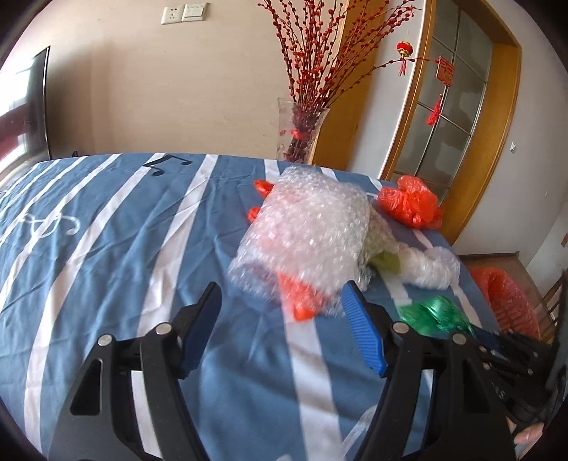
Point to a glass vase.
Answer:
(302, 131)

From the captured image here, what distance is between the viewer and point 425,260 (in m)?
0.24

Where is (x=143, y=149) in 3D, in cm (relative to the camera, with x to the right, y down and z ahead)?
(-59.1, -35.2, 74.8)

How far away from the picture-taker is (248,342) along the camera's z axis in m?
0.16

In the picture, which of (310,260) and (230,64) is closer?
(310,260)

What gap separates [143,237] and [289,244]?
0.577 feet

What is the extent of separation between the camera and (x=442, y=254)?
0.25 metres

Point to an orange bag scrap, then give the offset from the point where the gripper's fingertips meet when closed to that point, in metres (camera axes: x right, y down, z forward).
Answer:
(302, 301), offset (0.018, 0.027, 0.054)

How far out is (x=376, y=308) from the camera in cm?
8.7

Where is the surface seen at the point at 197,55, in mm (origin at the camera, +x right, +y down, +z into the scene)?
(-307, -639, 548)

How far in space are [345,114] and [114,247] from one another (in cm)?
85.2

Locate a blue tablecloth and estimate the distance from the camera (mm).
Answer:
(107,255), 188 mm

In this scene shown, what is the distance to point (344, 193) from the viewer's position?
0.25 m

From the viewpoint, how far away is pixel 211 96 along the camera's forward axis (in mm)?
667

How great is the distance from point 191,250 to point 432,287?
30.2 cm

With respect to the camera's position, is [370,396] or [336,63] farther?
[336,63]

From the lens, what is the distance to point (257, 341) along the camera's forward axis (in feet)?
0.53

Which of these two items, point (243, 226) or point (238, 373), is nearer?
point (238, 373)

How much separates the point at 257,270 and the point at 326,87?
45.2 centimetres

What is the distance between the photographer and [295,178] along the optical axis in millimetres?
274
